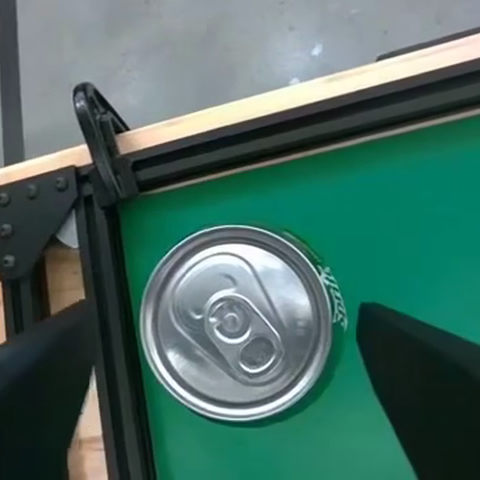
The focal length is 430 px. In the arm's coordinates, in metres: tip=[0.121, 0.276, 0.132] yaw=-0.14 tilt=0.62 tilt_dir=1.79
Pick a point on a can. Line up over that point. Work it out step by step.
Can: at (243, 308)
Going straight down, the gripper lands at: (233, 320)
Gap right in the picture ≈ 0.003 m
Gap up in the picture ≈ 0.003 m
Picture right, in the arm's axes = (cos(yaw), sin(yaw)) = (cos(-0.14), sin(-0.14)) = (0.990, -0.140)
Picture up, in the arm's axes = (-sin(yaw), cos(yaw)) = (0.140, 0.990)
Move = gap right × picture right + gap up × picture up = 0.003 × (0.990, -0.140) + 0.003 × (0.140, 0.990) = (0.003, 0.003) m
Goal = tip + move = (0.121, 0.276) + (0.003, 0.003) = (0.124, 0.279) m
Length of the move = √(0.003² + 0.003²) = 0.004 m
Lined up to begin with (within 0.02 m)? 0.004 < 0.02, so yes
